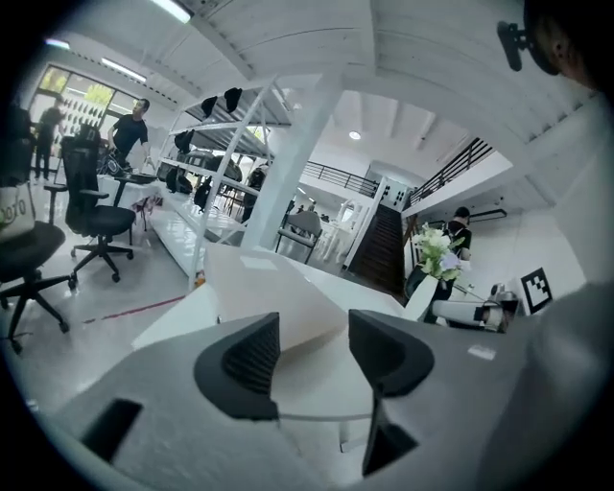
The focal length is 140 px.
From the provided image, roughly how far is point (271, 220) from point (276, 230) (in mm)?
188

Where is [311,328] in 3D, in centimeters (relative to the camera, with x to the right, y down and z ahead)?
(0.2, 13.6, 21.3)

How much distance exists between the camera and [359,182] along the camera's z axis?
6.59 metres

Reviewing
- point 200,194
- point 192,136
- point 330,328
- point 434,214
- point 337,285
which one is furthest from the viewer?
point 434,214

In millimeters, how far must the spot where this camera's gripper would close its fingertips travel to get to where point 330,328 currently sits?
158

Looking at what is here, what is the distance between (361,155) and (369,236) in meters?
5.65

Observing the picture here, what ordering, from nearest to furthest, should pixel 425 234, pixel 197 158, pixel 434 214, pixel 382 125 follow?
pixel 425 234 → pixel 197 158 → pixel 434 214 → pixel 382 125

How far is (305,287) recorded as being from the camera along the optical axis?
13.85 inches

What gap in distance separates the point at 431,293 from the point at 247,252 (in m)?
0.67

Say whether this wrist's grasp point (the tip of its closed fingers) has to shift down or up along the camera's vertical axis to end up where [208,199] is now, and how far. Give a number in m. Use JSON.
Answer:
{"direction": "up", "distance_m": 0.373}

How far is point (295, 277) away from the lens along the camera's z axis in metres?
0.38

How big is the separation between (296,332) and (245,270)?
0.18 meters

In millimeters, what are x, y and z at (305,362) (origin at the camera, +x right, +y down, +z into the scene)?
(-8, 200, 205)

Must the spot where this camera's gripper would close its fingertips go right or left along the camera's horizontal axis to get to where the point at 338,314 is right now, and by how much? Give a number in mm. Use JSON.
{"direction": "right", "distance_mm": 52}

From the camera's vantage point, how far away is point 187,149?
41.50 inches

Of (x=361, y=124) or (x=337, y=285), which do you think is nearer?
(x=337, y=285)

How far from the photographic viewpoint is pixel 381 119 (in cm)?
502.6

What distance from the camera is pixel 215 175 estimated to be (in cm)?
88.0

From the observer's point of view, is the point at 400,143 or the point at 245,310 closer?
the point at 245,310

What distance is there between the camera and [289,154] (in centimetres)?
118.2

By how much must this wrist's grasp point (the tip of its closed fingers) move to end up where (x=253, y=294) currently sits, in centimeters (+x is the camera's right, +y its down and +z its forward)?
(-10.5, 3.5, 12.5)

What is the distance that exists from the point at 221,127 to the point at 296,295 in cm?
140.9

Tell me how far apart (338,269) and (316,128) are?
2.44 m

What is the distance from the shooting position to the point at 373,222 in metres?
2.79

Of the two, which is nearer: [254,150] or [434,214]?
[254,150]

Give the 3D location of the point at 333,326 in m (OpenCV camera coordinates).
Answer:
(0.042, 0.151, 0.241)

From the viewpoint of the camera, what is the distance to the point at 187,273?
103.2cm
